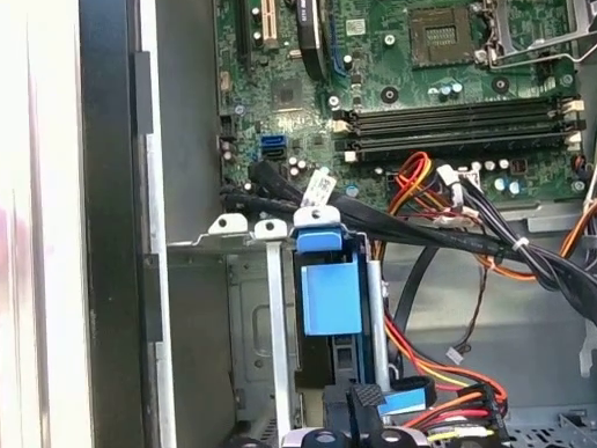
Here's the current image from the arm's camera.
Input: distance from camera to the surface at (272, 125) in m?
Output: Looks like 0.323 m.
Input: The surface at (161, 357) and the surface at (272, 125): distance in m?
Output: It's about 0.198 m.
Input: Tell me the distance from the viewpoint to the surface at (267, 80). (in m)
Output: 0.327 m.
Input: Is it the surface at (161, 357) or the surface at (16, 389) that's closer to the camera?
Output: The surface at (161, 357) sits closer.
